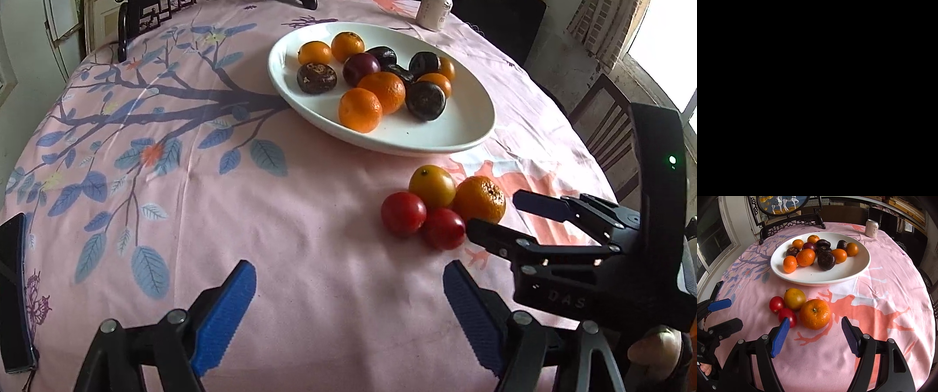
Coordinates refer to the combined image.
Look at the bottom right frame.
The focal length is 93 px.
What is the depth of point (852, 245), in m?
0.200
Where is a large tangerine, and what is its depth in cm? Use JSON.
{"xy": [815, 312], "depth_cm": 12.0}
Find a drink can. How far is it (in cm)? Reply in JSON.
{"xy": [872, 228], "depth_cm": 28.8}
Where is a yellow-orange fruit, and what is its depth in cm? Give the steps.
Location: (795, 298)
Endpoints: (790, 309), (798, 289)
Apparent size = √((798 - 790)² + (309 - 289)²) = 22 px
Physical size ≈ 3.4 cm
Depth = focal length · physical size / apparent size = 93 · 3.4 / 22 = 14.4 cm
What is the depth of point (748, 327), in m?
0.142
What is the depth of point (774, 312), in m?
0.142
